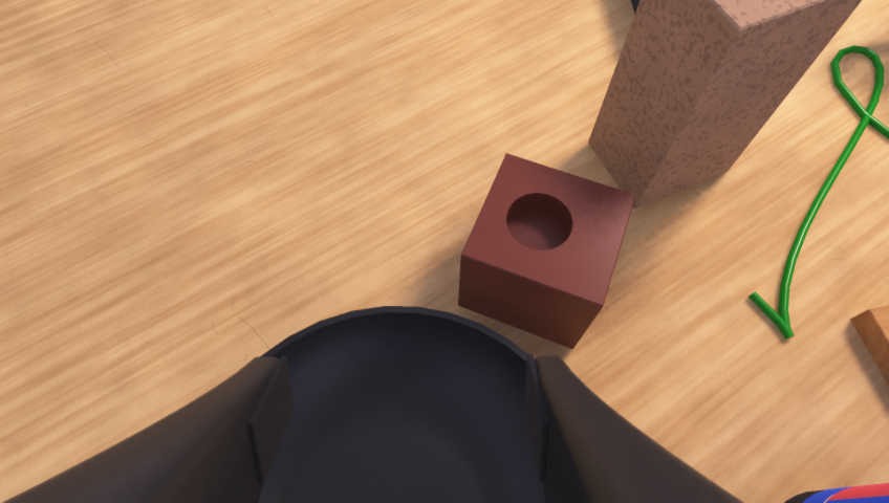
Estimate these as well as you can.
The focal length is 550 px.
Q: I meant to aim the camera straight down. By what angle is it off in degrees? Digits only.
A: 27
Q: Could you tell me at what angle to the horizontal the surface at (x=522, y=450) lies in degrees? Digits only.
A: 34
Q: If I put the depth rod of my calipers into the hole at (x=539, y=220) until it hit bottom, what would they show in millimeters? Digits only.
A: 13
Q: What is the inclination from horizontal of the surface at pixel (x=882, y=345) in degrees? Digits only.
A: 89
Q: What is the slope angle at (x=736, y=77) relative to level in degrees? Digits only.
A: 90
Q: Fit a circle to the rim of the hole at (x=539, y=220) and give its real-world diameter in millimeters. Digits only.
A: 28
